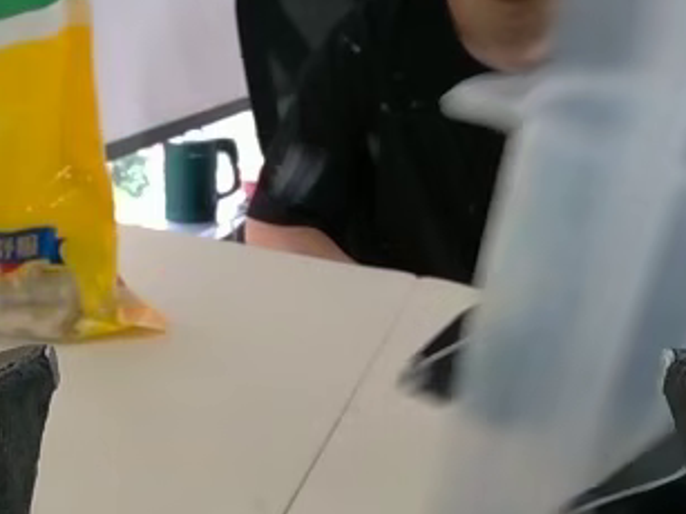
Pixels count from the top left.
more distant: the spot at pixel x=494, y=439 or the person at pixel x=389, y=130: The person at pixel x=389, y=130
est. distance the person at pixel x=389, y=130 to the spot at pixel x=262, y=217: 17.1 centimetres
camera depth of the spot at pixel x=177, y=318: 65.5 centimetres
camera proximity the spot at pixel x=262, y=217 vs the spot at pixel x=452, y=347: The spot at pixel x=452, y=347
shallower of the spot at pixel x=577, y=501 and the spot at pixel x=278, y=137: The spot at pixel x=577, y=501
the spot at pixel x=544, y=157 camera depth: 13.4 centimetres
